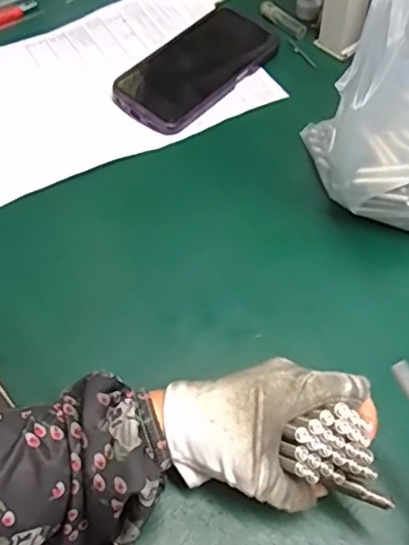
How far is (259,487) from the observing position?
0.31 metres

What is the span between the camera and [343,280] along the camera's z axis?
0.45 m

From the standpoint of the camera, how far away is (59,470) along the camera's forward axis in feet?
0.99

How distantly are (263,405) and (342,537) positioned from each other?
3.83 inches

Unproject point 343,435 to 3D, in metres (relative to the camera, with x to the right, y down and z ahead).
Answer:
(0.071, 0.085, 0.303)

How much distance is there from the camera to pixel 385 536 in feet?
1.10

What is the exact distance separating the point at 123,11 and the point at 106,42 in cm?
5.8

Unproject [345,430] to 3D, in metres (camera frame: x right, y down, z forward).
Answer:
(0.072, 0.082, 0.302)

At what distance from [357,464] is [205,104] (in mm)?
369

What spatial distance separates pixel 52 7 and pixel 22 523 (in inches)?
22.58

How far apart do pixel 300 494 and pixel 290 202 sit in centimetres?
25.1

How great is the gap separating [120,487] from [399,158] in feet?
0.97

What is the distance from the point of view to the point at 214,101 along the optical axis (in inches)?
22.17

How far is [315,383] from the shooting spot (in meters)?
0.32

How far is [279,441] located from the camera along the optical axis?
1.021ft

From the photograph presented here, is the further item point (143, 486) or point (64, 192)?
point (64, 192)

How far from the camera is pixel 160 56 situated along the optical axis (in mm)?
585

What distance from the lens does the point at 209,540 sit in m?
0.33

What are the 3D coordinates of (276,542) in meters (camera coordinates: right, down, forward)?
(0.041, 0.156, 0.332)
